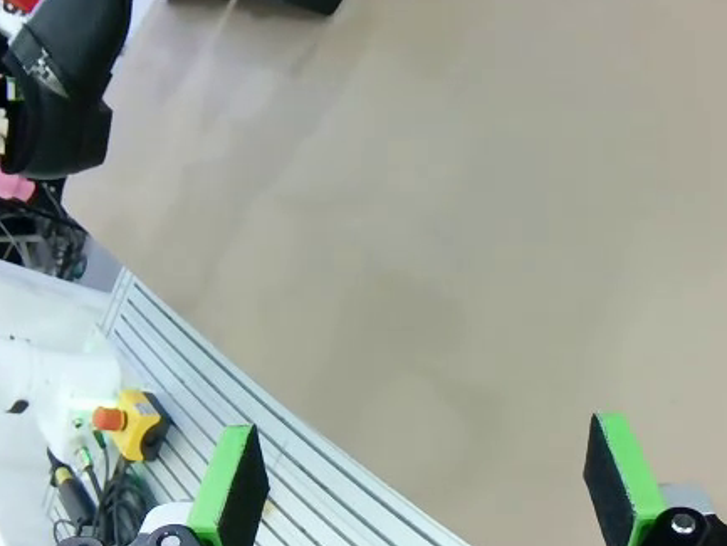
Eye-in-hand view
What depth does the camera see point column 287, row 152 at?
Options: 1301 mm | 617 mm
617 mm

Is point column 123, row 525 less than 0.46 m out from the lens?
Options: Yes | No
No

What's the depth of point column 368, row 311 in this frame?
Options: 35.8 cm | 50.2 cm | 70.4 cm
50.2 cm

